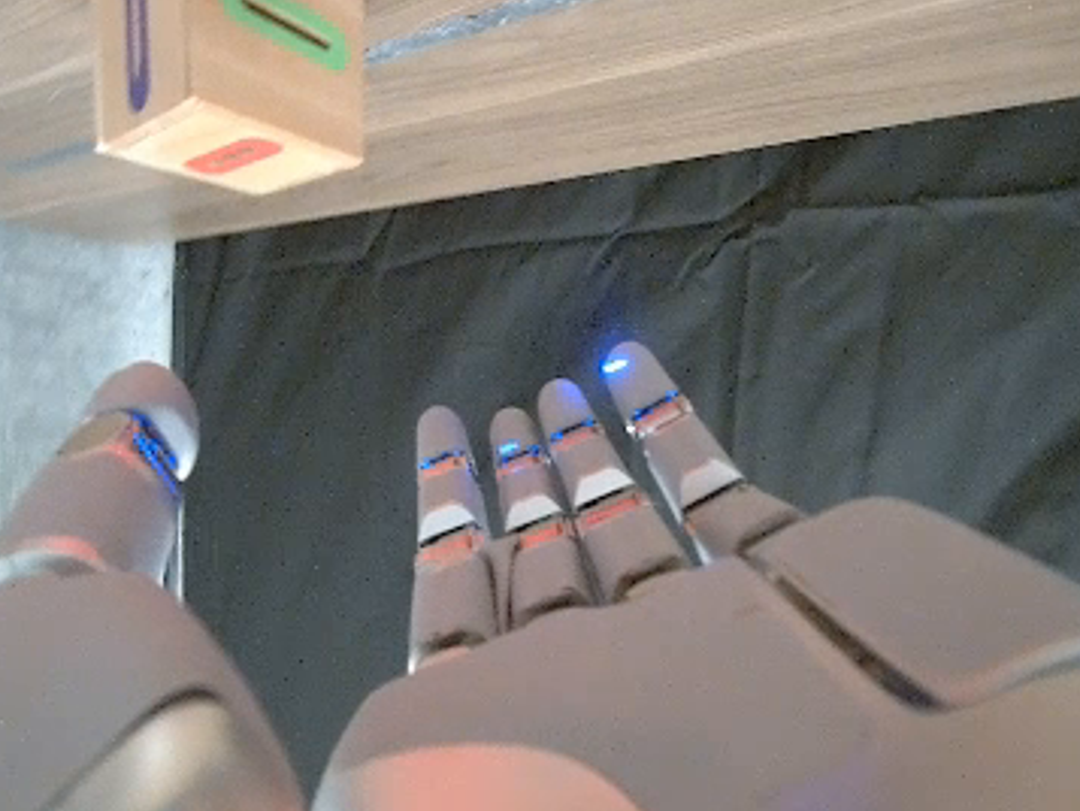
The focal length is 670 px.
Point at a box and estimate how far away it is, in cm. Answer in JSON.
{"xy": [234, 46], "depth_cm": 28.2}
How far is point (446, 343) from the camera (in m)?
0.750
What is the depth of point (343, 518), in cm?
85.5
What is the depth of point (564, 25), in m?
0.382
